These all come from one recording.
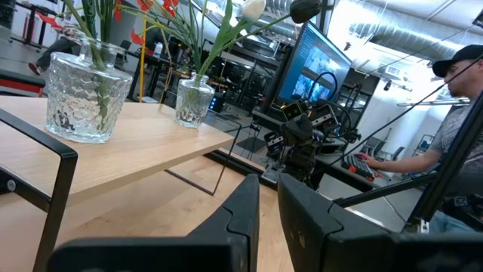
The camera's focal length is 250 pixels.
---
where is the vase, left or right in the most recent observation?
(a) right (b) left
b
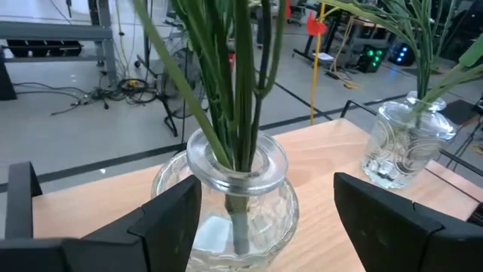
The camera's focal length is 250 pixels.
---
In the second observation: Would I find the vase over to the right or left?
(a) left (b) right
b
